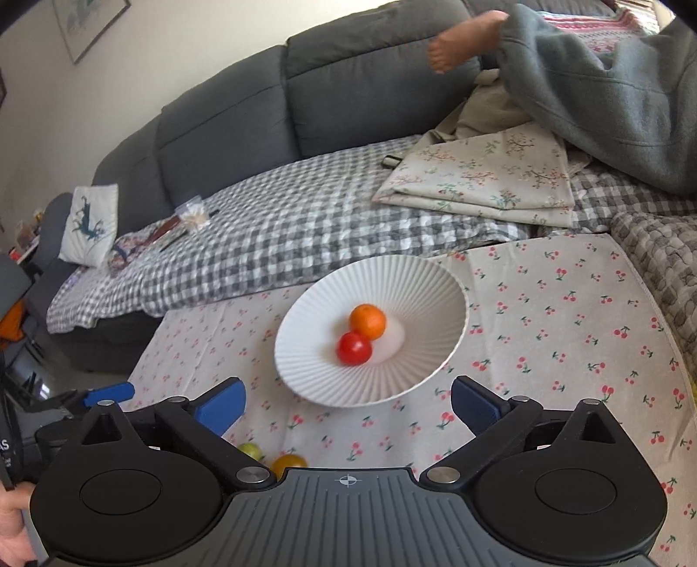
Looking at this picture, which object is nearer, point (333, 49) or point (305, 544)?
point (305, 544)

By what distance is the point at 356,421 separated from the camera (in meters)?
0.304

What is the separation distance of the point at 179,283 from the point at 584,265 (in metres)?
0.679

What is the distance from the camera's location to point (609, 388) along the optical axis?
0.213 m

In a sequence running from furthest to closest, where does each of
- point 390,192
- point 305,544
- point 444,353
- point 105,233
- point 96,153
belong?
point 96,153
point 105,233
point 390,192
point 444,353
point 305,544

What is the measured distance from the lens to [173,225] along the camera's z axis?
96.4 centimetres

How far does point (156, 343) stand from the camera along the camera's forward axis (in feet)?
1.793

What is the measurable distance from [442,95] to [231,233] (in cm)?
61.5

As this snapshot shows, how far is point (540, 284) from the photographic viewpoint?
330 mm

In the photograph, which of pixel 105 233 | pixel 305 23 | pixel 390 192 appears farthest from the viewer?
pixel 105 233

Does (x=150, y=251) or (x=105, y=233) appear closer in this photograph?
(x=150, y=251)

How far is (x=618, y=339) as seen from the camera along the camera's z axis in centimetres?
23.4

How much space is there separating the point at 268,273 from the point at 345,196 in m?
0.193

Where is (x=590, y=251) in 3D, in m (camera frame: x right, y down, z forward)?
(0.294, -0.062, 0.314)

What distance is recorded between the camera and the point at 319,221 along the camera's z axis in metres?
0.520

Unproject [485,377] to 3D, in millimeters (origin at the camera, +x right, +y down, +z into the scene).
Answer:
(129, 73, 285)

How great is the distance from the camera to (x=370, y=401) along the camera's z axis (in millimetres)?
267

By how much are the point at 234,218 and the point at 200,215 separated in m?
0.126

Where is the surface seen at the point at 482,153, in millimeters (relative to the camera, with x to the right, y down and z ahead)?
(235, -260, 497)

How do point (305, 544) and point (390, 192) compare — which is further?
point (390, 192)

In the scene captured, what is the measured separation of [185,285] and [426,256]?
17.87 inches

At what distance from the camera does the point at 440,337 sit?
0.308 m

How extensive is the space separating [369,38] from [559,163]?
2.147ft
